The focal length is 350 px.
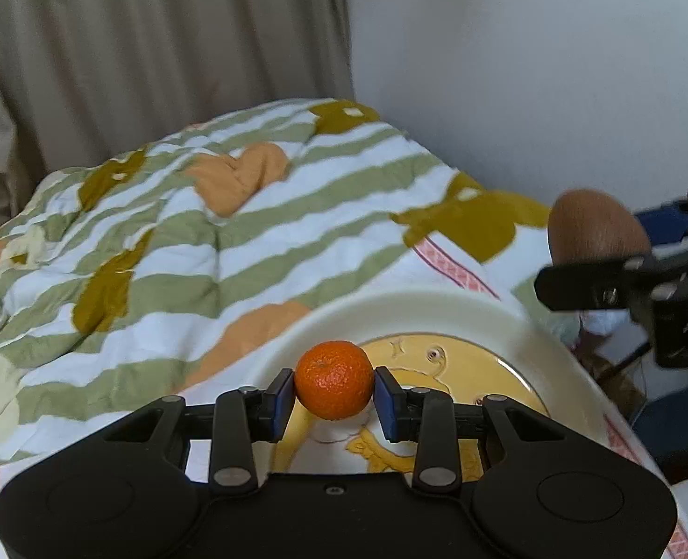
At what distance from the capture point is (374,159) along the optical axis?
683 mm

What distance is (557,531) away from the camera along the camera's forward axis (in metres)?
0.038

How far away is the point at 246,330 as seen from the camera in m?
0.422

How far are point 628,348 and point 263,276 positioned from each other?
0.766 m

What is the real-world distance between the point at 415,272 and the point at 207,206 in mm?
459

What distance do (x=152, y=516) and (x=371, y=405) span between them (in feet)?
0.507

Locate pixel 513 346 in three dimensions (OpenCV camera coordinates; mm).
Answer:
(103, 40, 193)

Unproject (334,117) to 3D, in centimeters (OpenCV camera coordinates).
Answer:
(-2.2, -42.1, 84.0)

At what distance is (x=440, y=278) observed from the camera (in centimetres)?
25.8

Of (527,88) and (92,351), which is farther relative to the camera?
(527,88)

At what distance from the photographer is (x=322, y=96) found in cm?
119.3

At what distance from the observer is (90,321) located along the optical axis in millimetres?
456

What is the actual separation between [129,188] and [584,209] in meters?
0.887

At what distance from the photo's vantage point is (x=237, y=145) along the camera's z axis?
2.650 ft

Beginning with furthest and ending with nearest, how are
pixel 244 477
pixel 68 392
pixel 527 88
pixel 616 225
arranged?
pixel 527 88 → pixel 68 392 → pixel 616 225 → pixel 244 477

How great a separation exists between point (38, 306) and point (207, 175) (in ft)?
1.417

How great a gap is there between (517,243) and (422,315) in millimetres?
262

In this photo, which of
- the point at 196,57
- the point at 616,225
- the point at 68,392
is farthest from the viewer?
the point at 196,57

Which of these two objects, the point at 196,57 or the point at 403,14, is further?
the point at 196,57

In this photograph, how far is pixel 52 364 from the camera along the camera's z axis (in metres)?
0.413

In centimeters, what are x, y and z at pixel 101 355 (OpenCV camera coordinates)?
(-35.6, 10.7, 41.4)

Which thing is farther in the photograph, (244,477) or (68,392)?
(68,392)

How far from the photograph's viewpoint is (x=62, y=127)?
760 millimetres
